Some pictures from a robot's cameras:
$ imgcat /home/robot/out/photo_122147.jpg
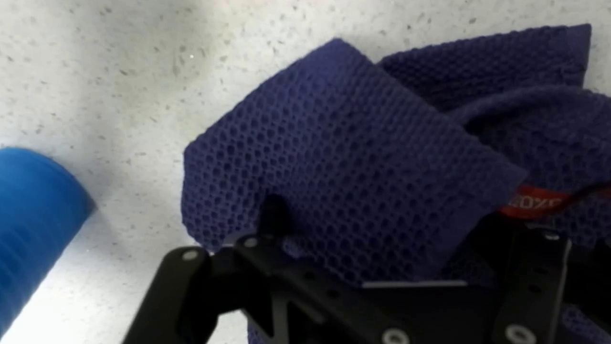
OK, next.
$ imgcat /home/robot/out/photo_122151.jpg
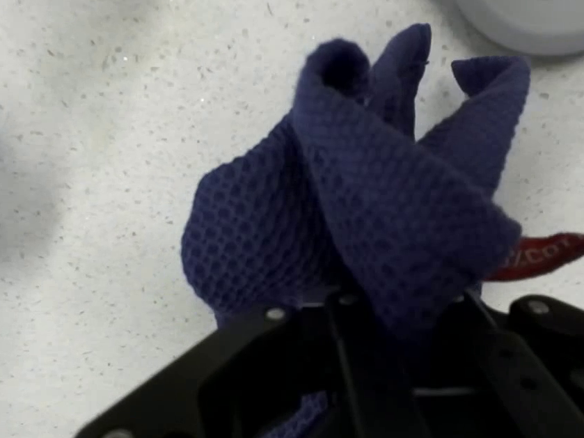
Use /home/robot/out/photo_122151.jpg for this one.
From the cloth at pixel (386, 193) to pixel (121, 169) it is 17.4 centimeters.
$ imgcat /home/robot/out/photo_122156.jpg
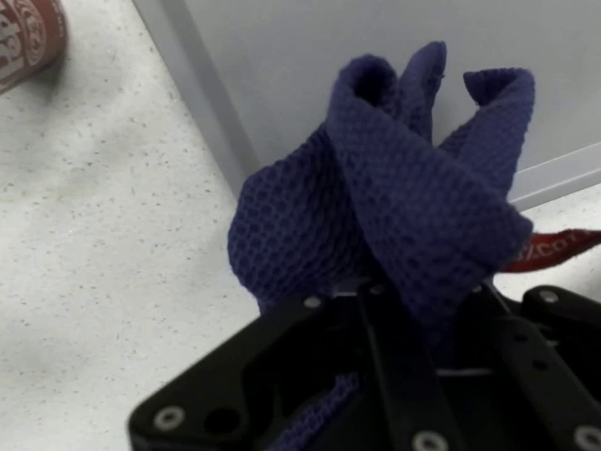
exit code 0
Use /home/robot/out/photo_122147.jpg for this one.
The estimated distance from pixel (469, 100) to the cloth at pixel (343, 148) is 5.7 centimeters.
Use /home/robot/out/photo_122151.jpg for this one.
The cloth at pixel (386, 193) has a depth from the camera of 12.0 centimeters.
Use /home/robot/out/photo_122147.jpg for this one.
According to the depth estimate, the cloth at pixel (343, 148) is 12.3 centimeters from the camera.
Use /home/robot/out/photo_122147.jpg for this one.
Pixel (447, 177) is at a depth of 11.4 centimeters.
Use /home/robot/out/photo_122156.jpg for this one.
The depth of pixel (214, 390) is 8.9 centimeters.
